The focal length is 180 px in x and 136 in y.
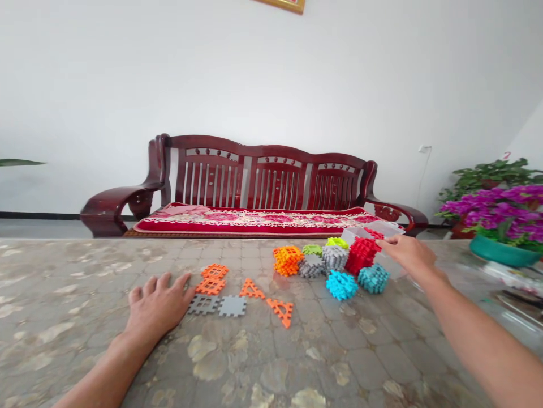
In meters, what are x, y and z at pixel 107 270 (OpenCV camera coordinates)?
(-0.388, 0.211, 0.451)

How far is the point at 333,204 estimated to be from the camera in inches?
60.06

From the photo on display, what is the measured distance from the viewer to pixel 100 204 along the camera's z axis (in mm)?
782

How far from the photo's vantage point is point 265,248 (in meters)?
0.60

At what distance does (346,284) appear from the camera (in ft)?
1.33

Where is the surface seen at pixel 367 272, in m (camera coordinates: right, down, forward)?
(0.250, 0.234, 0.450)

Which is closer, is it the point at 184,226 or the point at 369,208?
the point at 184,226

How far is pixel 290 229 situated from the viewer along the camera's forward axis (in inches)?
39.32

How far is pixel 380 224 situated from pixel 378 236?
30.0 centimetres

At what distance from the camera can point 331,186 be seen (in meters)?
1.51

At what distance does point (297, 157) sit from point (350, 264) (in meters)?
1.12

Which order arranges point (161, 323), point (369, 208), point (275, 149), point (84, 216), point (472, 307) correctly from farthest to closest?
1. point (369, 208)
2. point (275, 149)
3. point (84, 216)
4. point (161, 323)
5. point (472, 307)

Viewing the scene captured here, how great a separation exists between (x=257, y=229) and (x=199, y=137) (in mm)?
930

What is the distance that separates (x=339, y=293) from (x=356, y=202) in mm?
1346

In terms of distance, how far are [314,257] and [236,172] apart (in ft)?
3.50

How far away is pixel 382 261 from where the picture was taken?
0.59 m

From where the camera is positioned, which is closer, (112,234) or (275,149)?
(112,234)

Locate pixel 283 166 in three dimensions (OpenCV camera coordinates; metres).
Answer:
(0.099, -0.391, 1.395)

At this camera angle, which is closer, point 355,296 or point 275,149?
point 355,296

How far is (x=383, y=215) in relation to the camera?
1.38m

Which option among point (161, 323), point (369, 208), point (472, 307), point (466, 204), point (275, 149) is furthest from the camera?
point (369, 208)

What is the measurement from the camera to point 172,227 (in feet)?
2.98

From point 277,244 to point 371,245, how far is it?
0.30 metres
